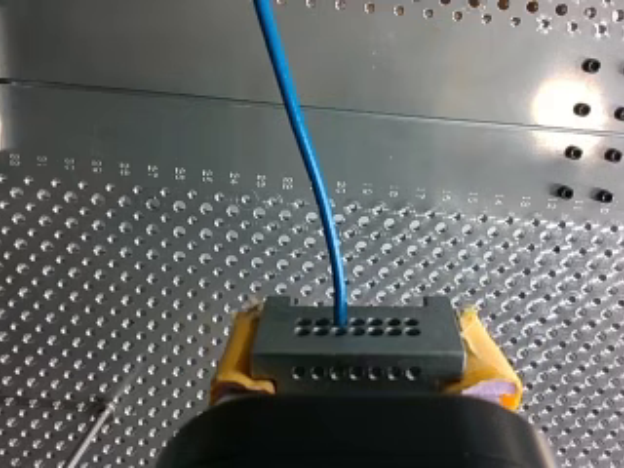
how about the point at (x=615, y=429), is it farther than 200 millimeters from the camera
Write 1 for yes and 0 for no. 1
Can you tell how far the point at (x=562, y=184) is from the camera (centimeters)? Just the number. 43.0
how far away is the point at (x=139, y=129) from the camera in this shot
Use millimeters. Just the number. 435
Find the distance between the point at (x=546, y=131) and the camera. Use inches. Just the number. 16.5
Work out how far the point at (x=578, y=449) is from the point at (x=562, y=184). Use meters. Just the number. 0.237
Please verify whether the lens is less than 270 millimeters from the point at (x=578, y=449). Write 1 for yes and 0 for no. 0
